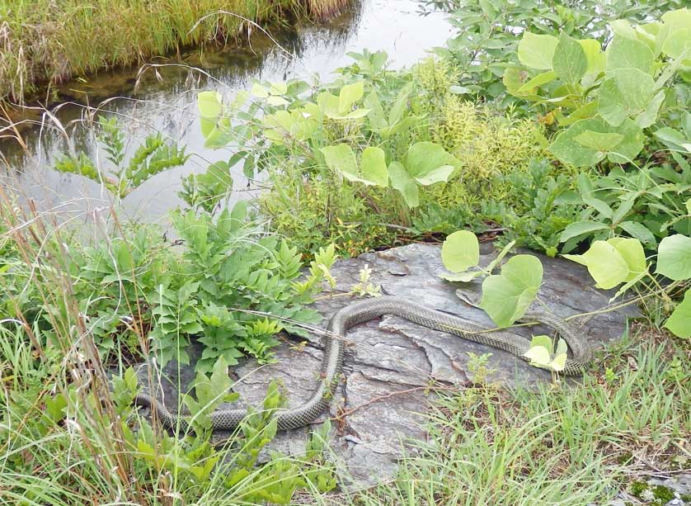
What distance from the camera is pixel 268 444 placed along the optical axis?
2.68 meters

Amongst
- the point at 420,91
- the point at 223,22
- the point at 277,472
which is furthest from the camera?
the point at 223,22

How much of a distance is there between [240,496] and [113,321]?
1.01 m

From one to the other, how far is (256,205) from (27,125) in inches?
160

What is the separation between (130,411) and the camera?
2.59 meters

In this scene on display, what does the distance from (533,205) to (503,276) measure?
840 millimetres

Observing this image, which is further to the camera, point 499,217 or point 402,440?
point 499,217

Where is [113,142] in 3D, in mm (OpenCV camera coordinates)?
(-1353, -644, 4020)

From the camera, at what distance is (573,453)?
2.58 meters

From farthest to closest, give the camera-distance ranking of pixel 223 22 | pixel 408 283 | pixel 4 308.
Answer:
pixel 223 22 → pixel 408 283 → pixel 4 308

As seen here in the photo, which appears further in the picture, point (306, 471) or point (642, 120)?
point (642, 120)

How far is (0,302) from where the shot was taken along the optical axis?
2967 mm

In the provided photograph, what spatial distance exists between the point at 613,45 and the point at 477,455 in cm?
200

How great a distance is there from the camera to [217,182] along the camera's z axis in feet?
14.2

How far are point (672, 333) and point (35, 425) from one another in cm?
273

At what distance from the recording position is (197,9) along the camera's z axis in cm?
895

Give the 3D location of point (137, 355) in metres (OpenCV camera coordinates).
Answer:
(-0.92, 0.45, 3.05)

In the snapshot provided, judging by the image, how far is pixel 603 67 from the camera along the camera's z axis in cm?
357

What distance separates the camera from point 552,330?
10.8 feet

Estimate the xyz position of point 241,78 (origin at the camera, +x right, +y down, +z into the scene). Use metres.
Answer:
(-1.28, -2.15, 8.47)

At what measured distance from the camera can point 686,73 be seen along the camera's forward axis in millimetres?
3498

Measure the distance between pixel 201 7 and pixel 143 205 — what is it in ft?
14.8
